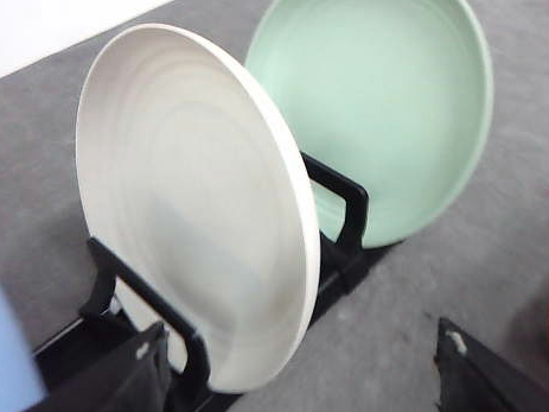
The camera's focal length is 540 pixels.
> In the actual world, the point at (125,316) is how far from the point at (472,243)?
~26.0 centimeters
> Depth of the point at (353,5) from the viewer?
~39.6 centimeters
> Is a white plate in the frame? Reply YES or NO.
YES
